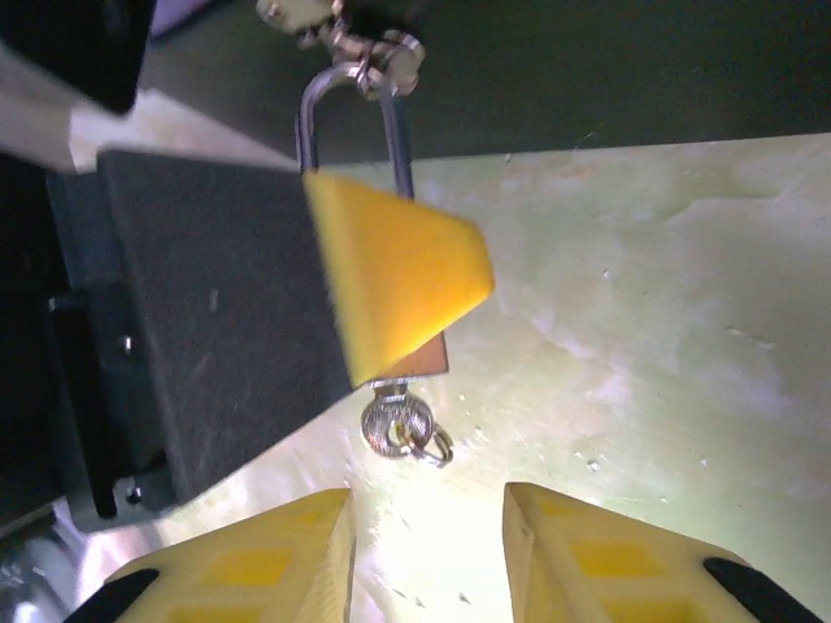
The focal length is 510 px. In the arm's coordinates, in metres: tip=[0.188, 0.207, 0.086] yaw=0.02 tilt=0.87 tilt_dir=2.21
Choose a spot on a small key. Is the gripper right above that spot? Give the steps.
Small key: at (396, 422)
Going straight down, the gripper lands at: (567, 477)
Offset right in the picture ≈ -0.013 m
Offset up in the picture ≈ 0.016 m
Picture right, in the arm's axes = (cos(yaw), sin(yaw)) = (cos(0.02), sin(0.02)) = (1.000, 0.020)
Picture up, in the arm's axes = (-sin(yaw), cos(yaw)) = (-0.020, 1.000)
Move = offset right × picture right + offset up × picture up = -0.013 × (1.000, 0.020) + 0.016 × (-0.020, 1.000) = (-0.013, 0.016) m
Target = tip + move = (0.188, 0.207) + (-0.013, 0.016) = (0.175, 0.223) m
Distance to move = √((-0.013)² + 0.016²) = 0.021 m
Lined up (within 0.02 m)? 0.021 ≥ 0.02, so no
